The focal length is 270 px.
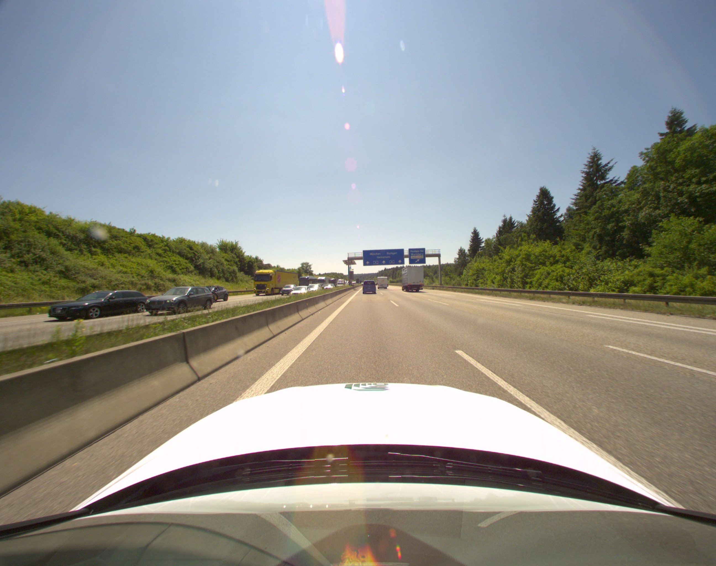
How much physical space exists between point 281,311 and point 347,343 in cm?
352

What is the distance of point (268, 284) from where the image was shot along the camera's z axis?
40.1 m

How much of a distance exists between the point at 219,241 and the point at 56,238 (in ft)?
110

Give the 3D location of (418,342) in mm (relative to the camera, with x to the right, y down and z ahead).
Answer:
(1362, 1480, 6570)

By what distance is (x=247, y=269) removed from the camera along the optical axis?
212 feet

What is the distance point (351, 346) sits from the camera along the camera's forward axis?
634cm

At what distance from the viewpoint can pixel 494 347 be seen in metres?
5.95

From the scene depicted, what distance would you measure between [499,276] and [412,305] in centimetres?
2353

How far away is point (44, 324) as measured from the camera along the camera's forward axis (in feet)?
41.1

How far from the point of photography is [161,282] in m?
32.4

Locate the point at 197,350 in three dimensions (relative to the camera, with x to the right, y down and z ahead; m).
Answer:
(-2.79, 1.14, 4.50)

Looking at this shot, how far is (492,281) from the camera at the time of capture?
37.1 meters

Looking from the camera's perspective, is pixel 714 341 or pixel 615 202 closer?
pixel 714 341

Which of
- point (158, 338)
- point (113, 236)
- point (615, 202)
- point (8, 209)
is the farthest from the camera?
point (615, 202)

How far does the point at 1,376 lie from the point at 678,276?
23.9m

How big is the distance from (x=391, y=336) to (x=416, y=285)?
34229 mm

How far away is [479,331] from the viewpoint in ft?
25.8

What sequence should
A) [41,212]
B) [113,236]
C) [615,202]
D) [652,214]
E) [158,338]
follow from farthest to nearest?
[615,202] → [652,214] → [113,236] → [41,212] → [158,338]

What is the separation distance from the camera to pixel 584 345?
6.04 metres

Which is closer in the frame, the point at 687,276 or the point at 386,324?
the point at 386,324

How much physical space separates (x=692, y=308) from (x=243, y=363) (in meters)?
16.7

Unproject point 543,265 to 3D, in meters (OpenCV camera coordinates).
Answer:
(18.11, -1.59, 26.90)
